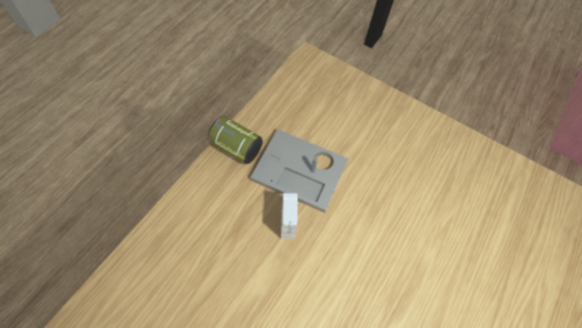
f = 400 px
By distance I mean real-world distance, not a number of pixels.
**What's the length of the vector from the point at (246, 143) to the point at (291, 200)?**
roughly 7 inches

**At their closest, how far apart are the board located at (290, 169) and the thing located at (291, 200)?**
roughly 1 inch

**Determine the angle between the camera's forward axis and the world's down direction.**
roughly 29 deg

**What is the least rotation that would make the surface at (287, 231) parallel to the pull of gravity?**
roughly 0 deg

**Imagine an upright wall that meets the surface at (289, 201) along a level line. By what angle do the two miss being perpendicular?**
roughly 0 deg

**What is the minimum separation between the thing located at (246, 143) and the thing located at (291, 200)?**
roughly 5 inches

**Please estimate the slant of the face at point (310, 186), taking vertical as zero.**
roughly 89 deg

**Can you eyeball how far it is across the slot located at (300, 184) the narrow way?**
roughly 2 inches

